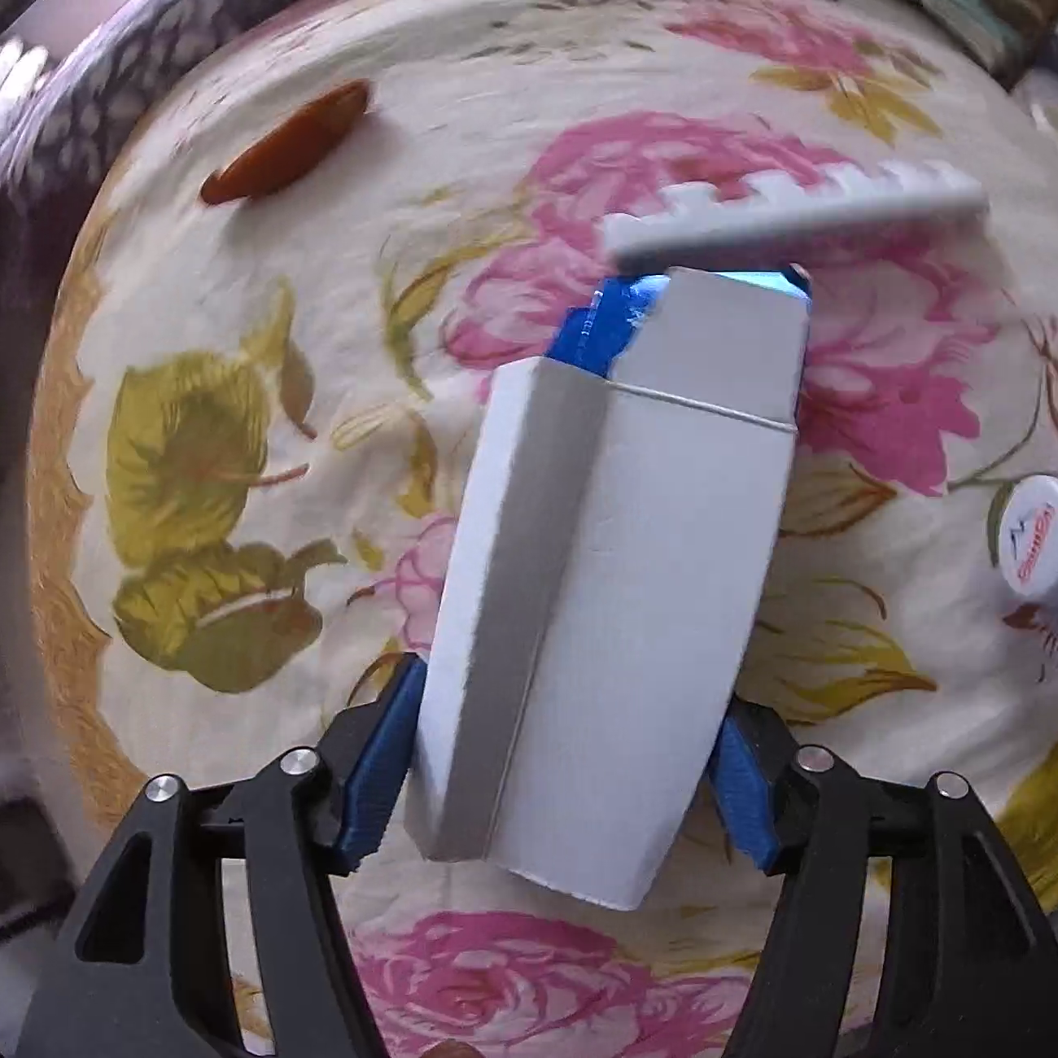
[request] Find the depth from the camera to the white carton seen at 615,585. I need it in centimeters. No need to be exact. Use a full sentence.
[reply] Measured from the camera, the white carton seen at 615,585 is 9 cm away.
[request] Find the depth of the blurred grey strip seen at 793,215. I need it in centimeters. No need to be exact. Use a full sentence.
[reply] Measured from the camera, the blurred grey strip seen at 793,215 is 9 cm away.
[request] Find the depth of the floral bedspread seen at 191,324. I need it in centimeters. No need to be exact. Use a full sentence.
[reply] Measured from the camera, the floral bedspread seen at 191,324 is 15 cm away.
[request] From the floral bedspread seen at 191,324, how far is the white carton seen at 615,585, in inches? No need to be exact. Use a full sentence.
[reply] A straight line from the floral bedspread seen at 191,324 to the white carton seen at 615,585 would be 8 in long.
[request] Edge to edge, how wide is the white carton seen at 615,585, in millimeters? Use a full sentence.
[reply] The white carton seen at 615,585 has a width of 55 mm.
